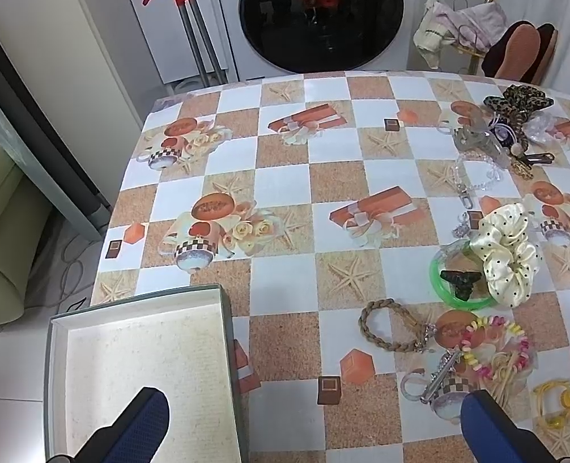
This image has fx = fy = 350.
> Compute the norm of the vector from the surface at (467, 18) to the surface at (176, 171). Report lengths in millimeters. Reply in plain English.
Approximately 854 mm.
> Which of these two is further from the camera: the surface at (347, 8), the surface at (445, 356)? Reply in plain English.
I think the surface at (347, 8).
> depth from camera for the surface at (93, 319)
Report lengths in millimeters. Reply in plain English.
Looks like 329 mm.
> hey which is further back, the surface at (467, 18) or the surface at (434, 110)
Reply in plain English.
It would be the surface at (467, 18).
> Measure the straight-line distance from the surface at (347, 8) to the surface at (434, 110). Report lengths in millimeters. Reply in plain English.
They're about 667 mm apart.
> The surface at (234, 253) further away than the surface at (176, 171)? True or false?
false
> Estimate the distance that separates the surface at (445, 356) and the surface at (93, 319). Report lengths in millimeters. Reply in plain English.
approx 357 mm
